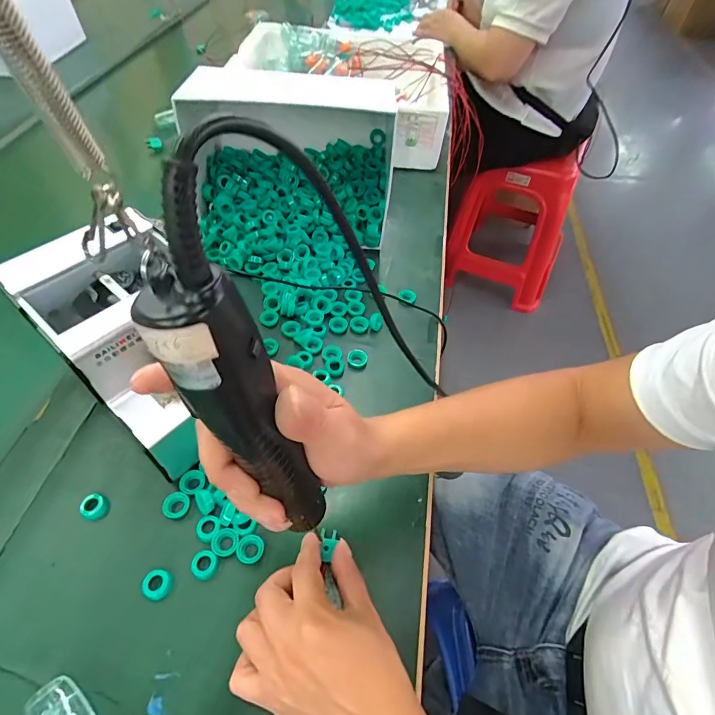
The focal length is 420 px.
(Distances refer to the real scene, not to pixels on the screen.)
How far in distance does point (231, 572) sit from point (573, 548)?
382 millimetres

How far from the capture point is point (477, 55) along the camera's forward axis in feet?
3.53

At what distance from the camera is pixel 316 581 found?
303 mm

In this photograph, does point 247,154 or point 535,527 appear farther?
point 247,154

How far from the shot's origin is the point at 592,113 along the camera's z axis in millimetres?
1011

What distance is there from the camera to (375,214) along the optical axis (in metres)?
0.57

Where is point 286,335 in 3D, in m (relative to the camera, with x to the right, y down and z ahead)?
(-0.085, -0.026, 0.501)

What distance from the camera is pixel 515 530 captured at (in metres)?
0.51

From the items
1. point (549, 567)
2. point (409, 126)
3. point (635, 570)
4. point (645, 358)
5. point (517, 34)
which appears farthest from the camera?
point (517, 34)

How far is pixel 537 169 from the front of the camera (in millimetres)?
1170

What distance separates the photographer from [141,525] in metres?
0.37

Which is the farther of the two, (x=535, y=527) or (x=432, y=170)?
(x=432, y=170)

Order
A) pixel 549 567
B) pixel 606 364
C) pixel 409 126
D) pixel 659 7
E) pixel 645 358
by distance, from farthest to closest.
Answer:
pixel 659 7, pixel 409 126, pixel 549 567, pixel 606 364, pixel 645 358

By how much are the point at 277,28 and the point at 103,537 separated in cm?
102.8

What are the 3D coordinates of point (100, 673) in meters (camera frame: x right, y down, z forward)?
(-0.185, 0.227, 0.302)

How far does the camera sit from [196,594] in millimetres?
334

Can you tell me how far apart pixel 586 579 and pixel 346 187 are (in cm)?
55.9

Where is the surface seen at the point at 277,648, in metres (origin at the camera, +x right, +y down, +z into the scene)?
(-0.052, 0.190, 0.273)

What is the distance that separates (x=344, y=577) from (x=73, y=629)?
0.688ft

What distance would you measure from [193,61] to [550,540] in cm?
146.2

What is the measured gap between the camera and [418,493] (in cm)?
38.8

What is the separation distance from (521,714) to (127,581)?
15.30 inches

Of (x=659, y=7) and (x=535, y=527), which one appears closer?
(x=535, y=527)
